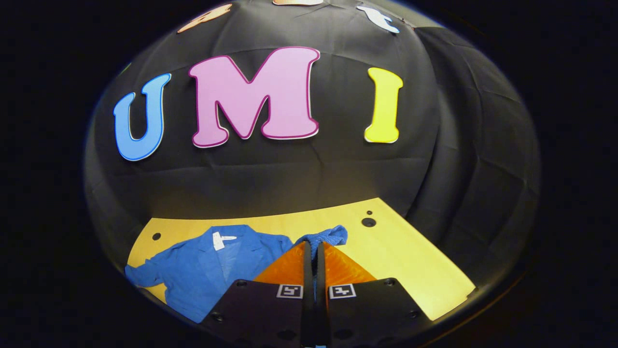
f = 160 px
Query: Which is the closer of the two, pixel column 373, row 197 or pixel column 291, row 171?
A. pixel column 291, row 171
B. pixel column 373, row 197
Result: A
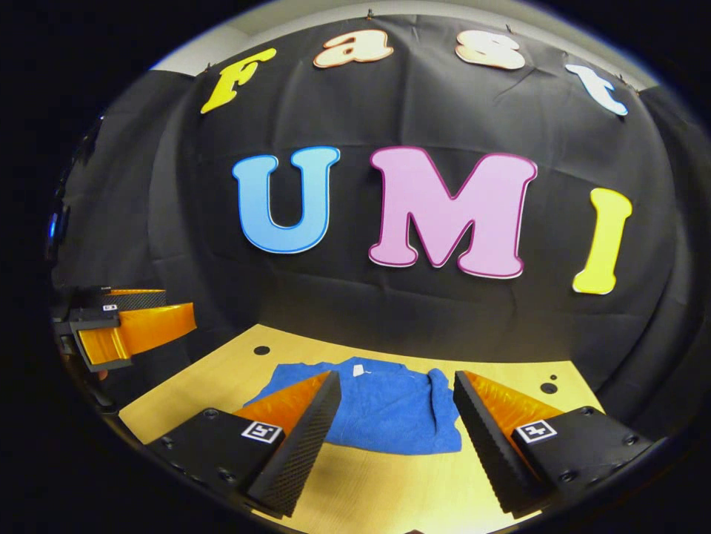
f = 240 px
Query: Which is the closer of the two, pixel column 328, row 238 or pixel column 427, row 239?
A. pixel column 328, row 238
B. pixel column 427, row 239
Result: B
